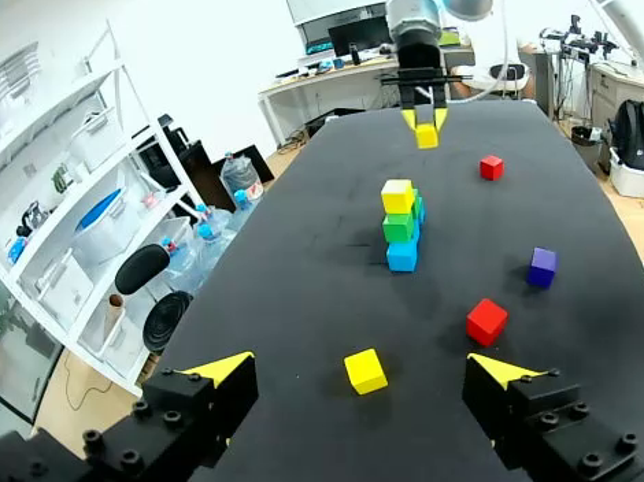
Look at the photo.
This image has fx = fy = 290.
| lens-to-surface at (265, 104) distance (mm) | 2884 |
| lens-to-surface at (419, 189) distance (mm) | 469 |
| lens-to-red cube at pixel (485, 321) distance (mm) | 230 |
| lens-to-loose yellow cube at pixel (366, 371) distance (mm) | 241 |
